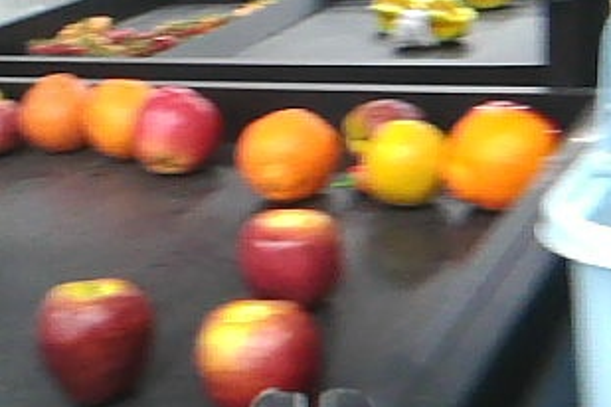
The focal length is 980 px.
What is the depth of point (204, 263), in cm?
87.4
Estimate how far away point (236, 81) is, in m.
1.299
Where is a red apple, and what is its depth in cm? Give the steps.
Location: (91, 321)
Opposite edges: (95, 279), (95, 404)
Size in pixels = 404 − 279 = 125 px
Actual size ≈ 8.2 cm
Depth = focal length × actual size / size in pixels = 980 × 8.2 / 125 = 64.3 cm
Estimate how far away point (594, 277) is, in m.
0.493
